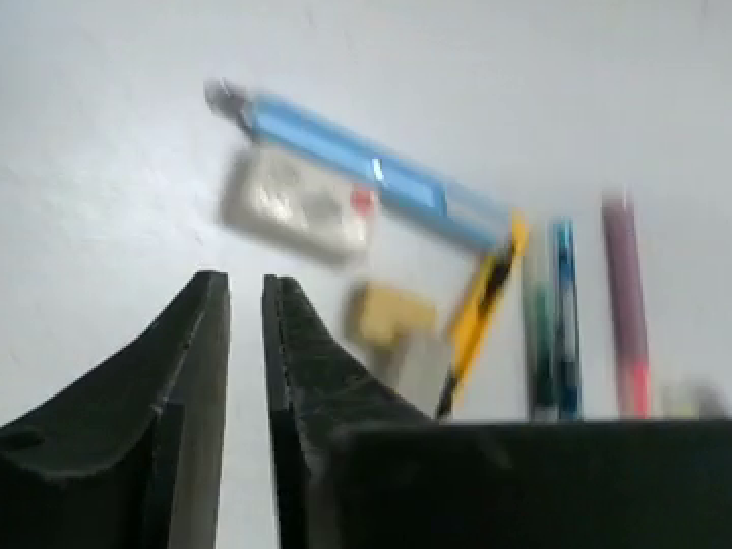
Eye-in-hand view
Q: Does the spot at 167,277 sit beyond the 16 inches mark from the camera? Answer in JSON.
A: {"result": false}
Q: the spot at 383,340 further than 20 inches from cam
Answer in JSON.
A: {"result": false}
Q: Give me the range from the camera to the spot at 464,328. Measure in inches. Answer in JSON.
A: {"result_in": 13.8}
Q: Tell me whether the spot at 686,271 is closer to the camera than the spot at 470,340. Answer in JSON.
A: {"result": false}
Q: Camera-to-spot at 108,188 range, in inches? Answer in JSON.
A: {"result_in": 11.3}
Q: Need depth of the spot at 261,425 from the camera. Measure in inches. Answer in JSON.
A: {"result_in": 12.0}
